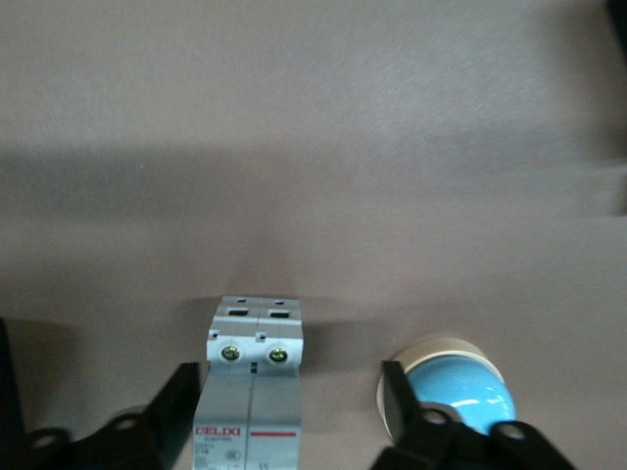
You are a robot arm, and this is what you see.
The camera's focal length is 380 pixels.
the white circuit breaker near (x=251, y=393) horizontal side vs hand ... Left.
